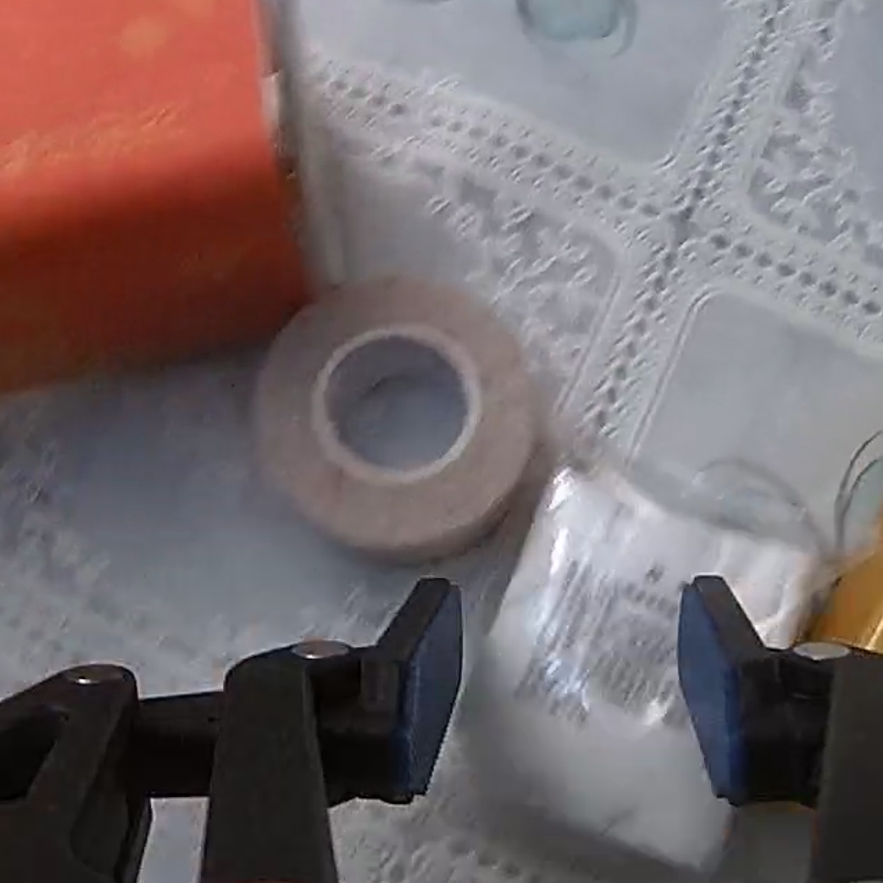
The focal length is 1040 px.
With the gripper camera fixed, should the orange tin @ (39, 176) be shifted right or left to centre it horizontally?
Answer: Right
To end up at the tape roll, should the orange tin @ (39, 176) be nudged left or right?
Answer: Right
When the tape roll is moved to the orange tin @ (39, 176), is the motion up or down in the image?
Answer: Up
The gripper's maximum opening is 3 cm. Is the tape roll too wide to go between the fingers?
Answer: Yes
